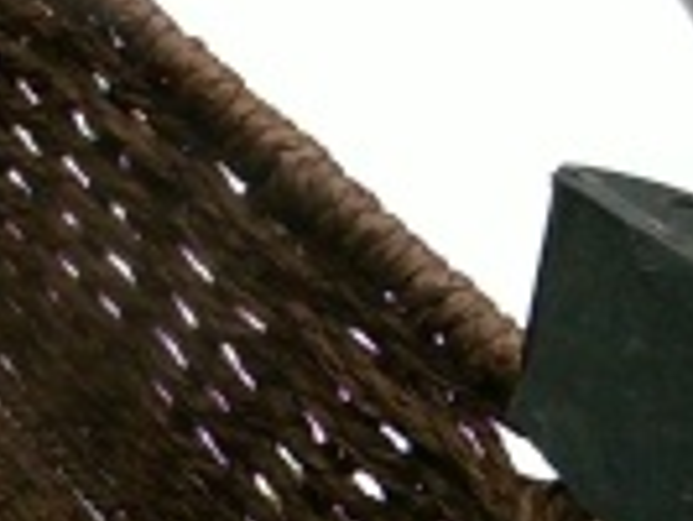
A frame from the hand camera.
The camera sees pixel (341, 429) at a depth of 15.8 centimeters.
The Euclidean distance from pixel (570, 481) to pixel (492, 257) measures 20.5 centimeters.
The camera is separated from pixel (190, 487) by 19.8 centimeters.
Pixel (492, 372) lies at roughly 13.4 centimeters from the camera.
